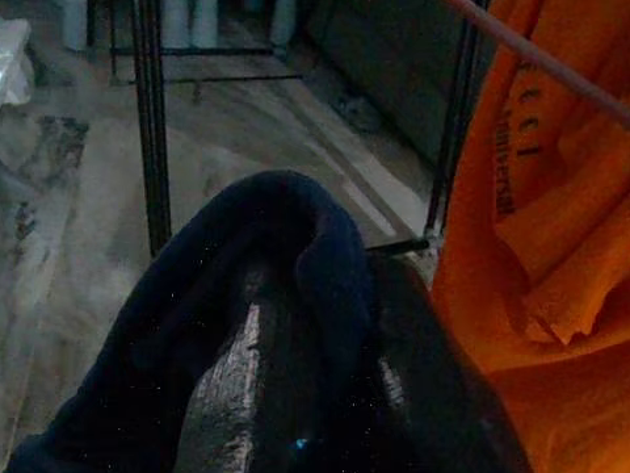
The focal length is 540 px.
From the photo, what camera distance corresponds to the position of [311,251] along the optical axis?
69mm

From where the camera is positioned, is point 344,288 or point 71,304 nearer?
point 344,288

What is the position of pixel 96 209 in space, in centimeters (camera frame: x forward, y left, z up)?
(94.8, 39.4, 4.8)

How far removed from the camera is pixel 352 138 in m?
1.326

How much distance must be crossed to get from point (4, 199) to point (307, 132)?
0.685m

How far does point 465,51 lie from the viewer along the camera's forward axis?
3.164 feet

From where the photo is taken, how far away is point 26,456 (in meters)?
0.112

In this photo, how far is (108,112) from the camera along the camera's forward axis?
1.134 metres

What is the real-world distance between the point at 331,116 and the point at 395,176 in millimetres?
242

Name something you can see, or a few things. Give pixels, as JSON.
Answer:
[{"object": "orange garment", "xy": [575, 199]}]

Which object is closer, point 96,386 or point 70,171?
point 96,386

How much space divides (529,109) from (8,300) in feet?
2.475

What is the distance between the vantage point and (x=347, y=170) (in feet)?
4.044

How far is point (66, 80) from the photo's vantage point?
1.171 meters

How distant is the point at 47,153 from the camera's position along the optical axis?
1008 mm

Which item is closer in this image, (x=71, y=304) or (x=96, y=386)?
(x=96, y=386)

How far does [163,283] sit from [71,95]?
1.202 meters

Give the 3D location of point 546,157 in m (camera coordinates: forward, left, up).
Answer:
(0.468, -0.198, 0.068)
